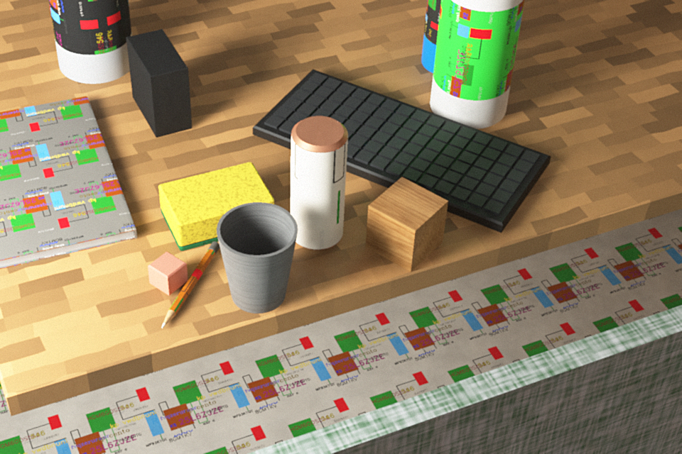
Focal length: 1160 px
Question: Tell me the distance from the viewpoint to the cube located at (168, 273).
Answer: 3.6 ft

Question: depth from camera for the box located at (159, 82)
Answer: 4.0 ft

Question: Say the depth of the keyboard located at (414, 148).
Answer: 4.1 ft

Question: Is point (246, 287) at a shallower depth than point (412, 317)?
Answer: yes

Question: Give me the range from the camera to the block located at (406, 223).
Answer: 3.6 ft

Question: how far is point (412, 317) from point (94, 121) in real life
Answer: 4.0 ft

Question: So how far away from us is point (231, 232) in this picture?
Answer: 3.6 ft

